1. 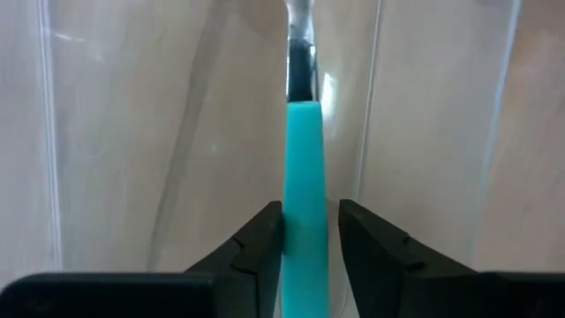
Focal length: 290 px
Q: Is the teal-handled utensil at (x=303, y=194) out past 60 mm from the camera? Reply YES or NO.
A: YES.
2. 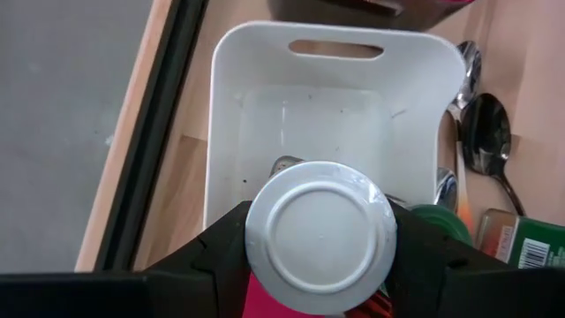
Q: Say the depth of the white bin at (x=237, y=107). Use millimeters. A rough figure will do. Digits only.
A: 225
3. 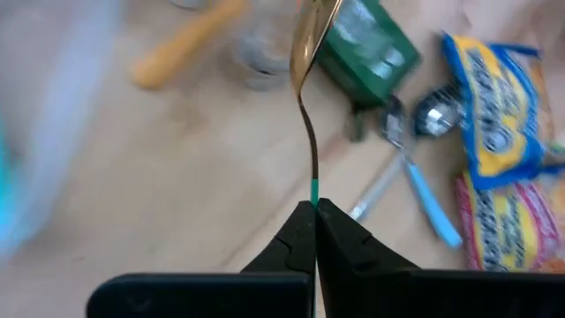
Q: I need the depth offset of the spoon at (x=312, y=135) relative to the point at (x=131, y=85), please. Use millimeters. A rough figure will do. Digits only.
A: 40
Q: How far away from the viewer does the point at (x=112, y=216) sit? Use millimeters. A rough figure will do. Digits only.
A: 190
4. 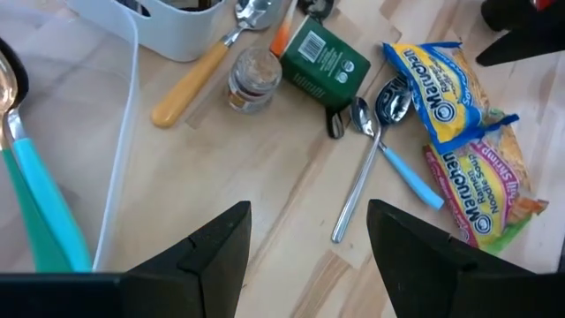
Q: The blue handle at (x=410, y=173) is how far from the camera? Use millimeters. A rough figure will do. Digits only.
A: 317
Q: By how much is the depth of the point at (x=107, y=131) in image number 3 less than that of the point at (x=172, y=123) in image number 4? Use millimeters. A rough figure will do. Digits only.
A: 59
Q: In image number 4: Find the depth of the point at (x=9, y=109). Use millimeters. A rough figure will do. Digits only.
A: 196
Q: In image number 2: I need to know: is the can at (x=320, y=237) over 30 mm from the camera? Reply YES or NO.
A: YES.
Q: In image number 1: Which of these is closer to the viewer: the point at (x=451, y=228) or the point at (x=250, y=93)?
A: point at (x=250, y=93)
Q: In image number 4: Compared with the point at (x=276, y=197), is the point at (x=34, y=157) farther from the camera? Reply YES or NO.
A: NO.
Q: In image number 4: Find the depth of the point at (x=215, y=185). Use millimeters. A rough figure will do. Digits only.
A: 251
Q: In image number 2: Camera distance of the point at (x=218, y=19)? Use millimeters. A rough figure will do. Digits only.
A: 234
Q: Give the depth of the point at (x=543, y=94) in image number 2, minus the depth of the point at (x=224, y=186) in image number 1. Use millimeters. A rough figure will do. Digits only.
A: 129
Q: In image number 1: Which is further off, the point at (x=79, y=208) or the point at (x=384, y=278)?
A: point at (x=79, y=208)
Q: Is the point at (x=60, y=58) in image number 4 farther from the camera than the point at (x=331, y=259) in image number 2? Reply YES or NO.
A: YES.
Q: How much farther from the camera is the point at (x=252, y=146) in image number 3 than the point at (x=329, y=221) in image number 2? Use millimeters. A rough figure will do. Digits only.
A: 138
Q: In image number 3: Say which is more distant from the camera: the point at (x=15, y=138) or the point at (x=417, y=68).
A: point at (x=417, y=68)
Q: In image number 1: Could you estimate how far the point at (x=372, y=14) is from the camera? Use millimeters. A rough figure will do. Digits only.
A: 111
